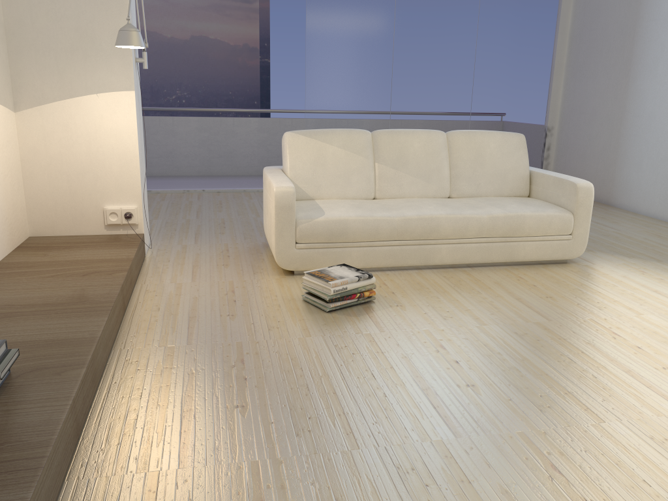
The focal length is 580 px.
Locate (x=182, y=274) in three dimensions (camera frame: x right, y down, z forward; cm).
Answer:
(-94, 15, 358)

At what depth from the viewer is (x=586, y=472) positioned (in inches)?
69.6

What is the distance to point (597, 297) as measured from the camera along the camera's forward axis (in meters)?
3.34

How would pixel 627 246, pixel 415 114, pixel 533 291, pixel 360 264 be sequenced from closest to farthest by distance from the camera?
pixel 533 291
pixel 360 264
pixel 627 246
pixel 415 114

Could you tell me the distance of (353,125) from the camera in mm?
6617

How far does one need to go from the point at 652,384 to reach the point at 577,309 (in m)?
0.84

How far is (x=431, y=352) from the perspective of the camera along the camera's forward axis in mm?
2568

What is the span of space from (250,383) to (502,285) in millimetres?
1859

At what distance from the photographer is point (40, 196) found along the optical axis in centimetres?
369

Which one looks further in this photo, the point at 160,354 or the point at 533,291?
the point at 533,291

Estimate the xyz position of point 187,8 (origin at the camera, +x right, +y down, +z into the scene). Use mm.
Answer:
(-2841, -4689, 11224)

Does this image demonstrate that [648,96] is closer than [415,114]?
Yes

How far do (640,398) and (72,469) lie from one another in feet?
6.62

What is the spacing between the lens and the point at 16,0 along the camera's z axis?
11.1 ft

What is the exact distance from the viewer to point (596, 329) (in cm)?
287

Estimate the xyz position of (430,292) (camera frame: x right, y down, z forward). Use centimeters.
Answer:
(56, 24, 335)

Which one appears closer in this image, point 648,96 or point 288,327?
point 288,327

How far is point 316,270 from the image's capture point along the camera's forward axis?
3.18 metres

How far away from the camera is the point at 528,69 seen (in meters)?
6.88

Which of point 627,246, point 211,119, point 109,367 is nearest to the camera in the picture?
point 109,367

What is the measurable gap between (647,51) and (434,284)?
388 centimetres

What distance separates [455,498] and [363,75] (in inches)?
218

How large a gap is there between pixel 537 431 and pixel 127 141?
2977mm
